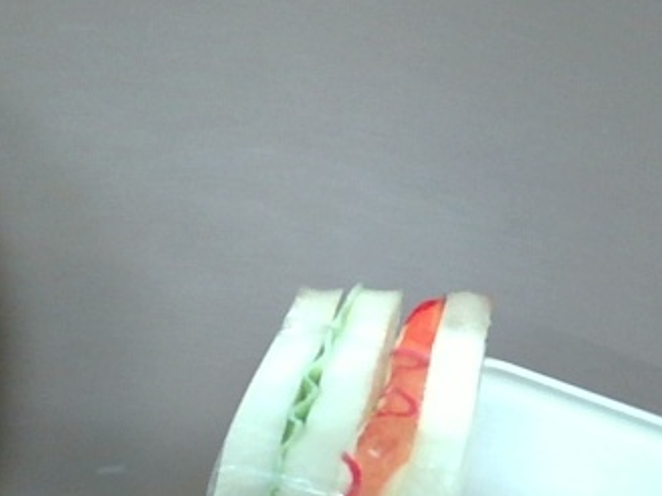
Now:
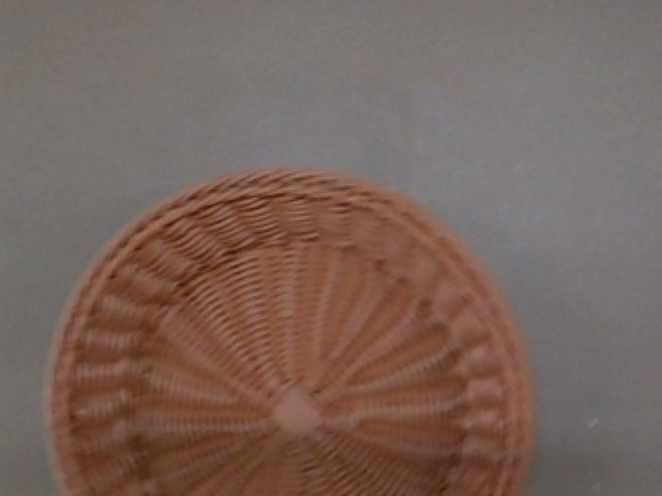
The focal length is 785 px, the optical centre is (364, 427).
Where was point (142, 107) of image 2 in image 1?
out of view
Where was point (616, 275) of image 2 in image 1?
[194, 244]
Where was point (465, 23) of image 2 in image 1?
out of view
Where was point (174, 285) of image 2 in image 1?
out of view
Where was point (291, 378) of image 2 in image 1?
out of view
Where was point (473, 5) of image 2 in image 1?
out of view
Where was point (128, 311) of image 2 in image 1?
out of view
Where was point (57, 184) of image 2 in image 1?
out of view
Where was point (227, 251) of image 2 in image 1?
out of view
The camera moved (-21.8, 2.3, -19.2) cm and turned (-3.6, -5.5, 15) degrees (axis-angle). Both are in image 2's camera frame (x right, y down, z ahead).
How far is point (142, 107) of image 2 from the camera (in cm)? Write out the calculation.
Match in image 1: out of view, so can't triangulate
Depth by eye ≈ 49.7 cm
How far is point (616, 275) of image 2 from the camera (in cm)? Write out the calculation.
Match in image 1: (194, 244)
Lens distortion: small
Without the rotation = (194, 244) rotated by (3.6, 5.5, -15) degrees = (221, 236)
Disparity in x = 221 − 616 = -395 px
Pixels from centre = 221 − 364 = -143 px
Depth = (focal length × move right − pixels from centre × move ahead) ÷ disparity = (785 × (-21.8) − (-143) × (-19.2)) ÷ (-395) = (-17113 − 2745.6) ÷ (-395) = -19858.6 ÷ (-395) = 50.3 cm
